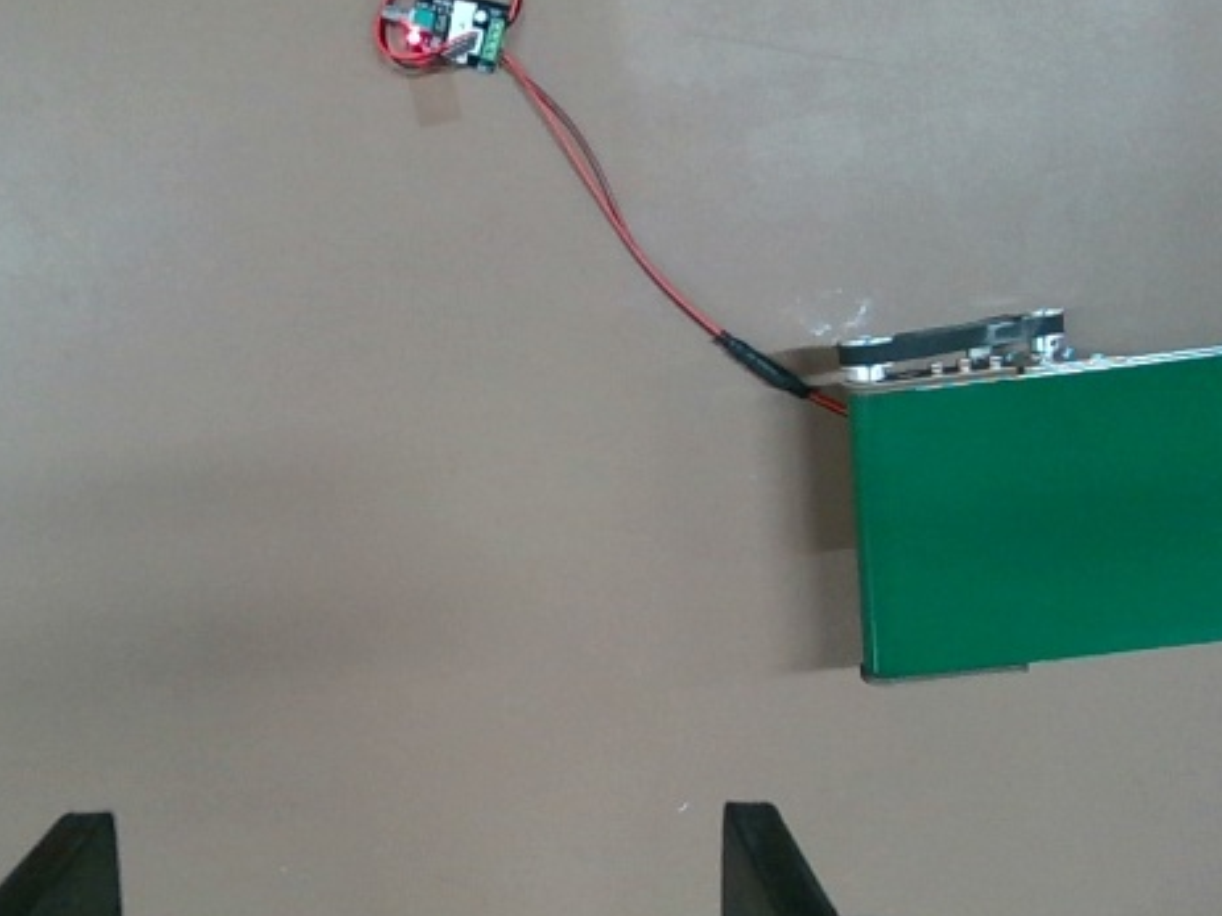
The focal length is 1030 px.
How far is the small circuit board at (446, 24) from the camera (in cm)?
53.6
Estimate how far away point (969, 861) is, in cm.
61.8
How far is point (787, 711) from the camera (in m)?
0.60
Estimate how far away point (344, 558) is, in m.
0.59
